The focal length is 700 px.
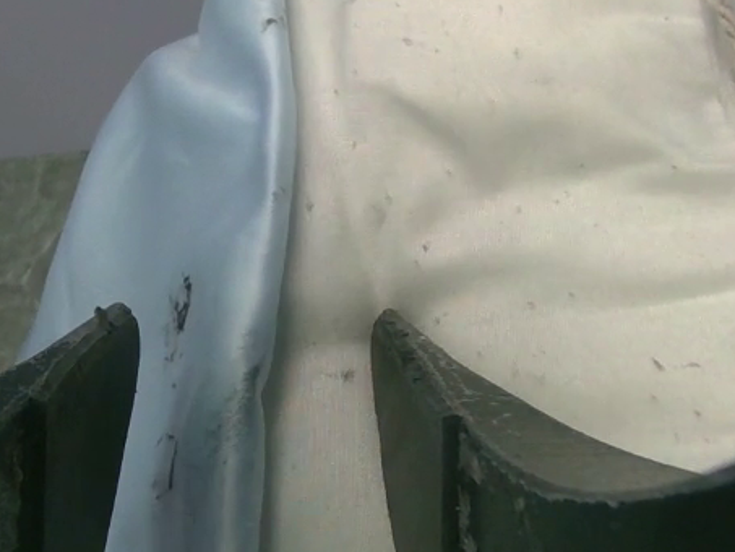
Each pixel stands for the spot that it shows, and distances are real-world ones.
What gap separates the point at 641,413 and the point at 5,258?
670 millimetres

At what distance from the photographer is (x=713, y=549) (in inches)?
1.61

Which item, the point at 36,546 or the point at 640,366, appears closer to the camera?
the point at 36,546

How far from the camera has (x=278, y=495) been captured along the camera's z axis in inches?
5.41

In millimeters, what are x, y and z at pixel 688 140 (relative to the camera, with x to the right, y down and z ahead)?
(65, -28, 150)

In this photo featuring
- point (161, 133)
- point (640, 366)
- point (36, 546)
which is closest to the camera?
point (36, 546)

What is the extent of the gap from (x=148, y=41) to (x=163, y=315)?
1.923 feet

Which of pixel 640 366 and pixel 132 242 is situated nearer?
pixel 640 366

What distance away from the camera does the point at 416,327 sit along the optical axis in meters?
0.140

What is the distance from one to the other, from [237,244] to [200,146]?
1.13 inches

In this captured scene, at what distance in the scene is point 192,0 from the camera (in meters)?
0.633

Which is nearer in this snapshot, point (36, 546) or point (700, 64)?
point (36, 546)

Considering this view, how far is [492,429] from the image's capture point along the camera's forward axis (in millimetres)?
86

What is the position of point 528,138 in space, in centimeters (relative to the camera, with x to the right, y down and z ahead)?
(3.3, -2.9, 14.9)

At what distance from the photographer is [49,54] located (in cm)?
63.1

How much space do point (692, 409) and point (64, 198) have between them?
0.700 metres

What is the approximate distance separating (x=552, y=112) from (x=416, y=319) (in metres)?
0.052

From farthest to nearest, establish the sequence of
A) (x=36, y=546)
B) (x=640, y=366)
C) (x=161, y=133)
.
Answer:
(x=161, y=133) > (x=640, y=366) > (x=36, y=546)

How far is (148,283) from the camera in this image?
15.4 cm

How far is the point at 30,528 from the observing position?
8.2 cm

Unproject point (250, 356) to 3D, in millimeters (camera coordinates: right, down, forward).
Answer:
(-22, 15, 132)

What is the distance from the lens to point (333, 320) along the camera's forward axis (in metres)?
0.143

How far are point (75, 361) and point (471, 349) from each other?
0.245 feet
